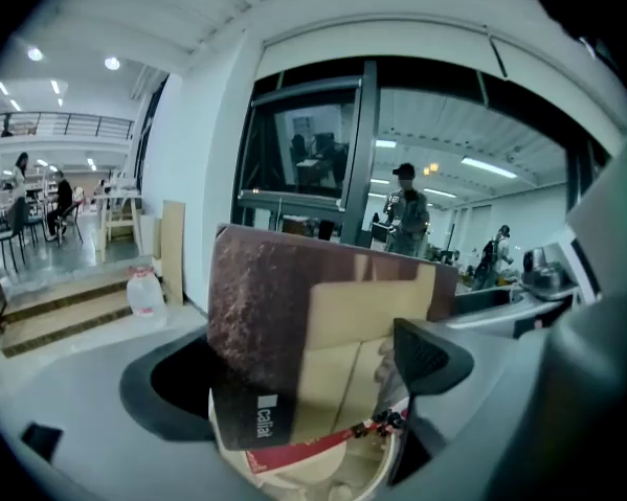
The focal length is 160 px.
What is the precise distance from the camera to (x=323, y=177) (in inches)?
33.83

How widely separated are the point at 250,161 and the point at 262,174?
16.4cm

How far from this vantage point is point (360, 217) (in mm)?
787

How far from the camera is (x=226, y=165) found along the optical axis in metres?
0.953

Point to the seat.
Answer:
(314, 491)

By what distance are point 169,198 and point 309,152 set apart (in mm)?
1425

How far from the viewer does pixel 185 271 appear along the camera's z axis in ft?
3.817

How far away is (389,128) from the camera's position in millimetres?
2311

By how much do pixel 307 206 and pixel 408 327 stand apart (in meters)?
0.878

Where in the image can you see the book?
(283, 321)

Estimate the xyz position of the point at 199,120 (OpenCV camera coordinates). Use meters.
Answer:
(-0.864, -1.008, 0.821)

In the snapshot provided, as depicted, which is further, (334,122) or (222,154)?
(222,154)

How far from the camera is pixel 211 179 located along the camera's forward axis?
895mm

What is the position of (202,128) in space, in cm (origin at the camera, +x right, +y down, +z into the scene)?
(-79.9, -90.3, 81.3)

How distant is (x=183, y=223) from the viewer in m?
1.056

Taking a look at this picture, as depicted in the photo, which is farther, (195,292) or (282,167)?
(195,292)

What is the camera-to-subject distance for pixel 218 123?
2.545ft

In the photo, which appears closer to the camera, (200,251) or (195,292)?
(200,251)

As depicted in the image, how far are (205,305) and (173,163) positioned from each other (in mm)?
1373
